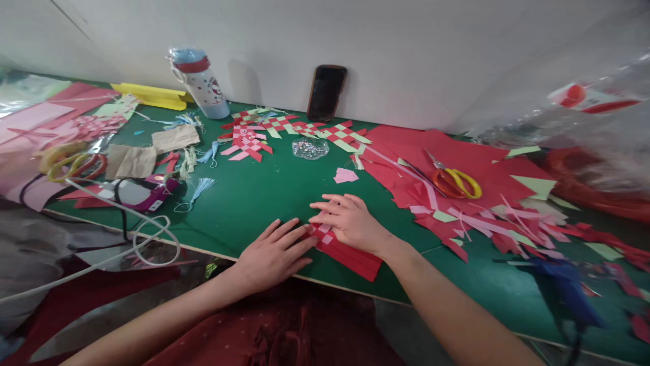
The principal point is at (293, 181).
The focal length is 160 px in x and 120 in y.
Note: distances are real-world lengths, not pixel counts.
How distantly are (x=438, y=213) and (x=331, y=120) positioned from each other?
420mm

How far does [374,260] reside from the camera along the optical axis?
28.2cm

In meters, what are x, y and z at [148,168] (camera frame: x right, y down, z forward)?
(-0.354, -0.041, 0.389)

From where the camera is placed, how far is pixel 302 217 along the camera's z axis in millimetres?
323

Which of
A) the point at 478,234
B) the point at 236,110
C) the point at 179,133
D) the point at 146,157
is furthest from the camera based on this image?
the point at 236,110

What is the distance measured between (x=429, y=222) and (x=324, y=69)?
0.52 m

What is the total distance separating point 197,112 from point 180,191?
1.231ft

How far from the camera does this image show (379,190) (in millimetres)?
367

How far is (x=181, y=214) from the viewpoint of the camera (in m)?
0.33

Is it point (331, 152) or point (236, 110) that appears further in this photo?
point (236, 110)

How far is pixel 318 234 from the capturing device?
1.012 ft

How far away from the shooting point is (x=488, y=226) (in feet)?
1.07

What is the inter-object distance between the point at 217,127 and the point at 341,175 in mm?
411

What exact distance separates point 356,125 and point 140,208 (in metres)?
0.60

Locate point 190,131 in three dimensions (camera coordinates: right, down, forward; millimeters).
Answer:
(-299, -192, 465)

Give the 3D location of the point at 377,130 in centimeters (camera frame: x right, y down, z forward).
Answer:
(25.6, -20.3, 48.2)

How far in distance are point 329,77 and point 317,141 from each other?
0.20 meters

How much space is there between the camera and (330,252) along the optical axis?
291 mm

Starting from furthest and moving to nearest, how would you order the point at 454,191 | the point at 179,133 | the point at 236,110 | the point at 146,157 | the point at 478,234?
the point at 236,110 > the point at 179,133 > the point at 146,157 > the point at 454,191 > the point at 478,234

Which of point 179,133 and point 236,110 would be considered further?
point 236,110

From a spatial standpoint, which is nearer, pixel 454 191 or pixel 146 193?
pixel 146 193

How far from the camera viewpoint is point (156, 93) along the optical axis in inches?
19.94

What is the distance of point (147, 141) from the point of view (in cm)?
45.0
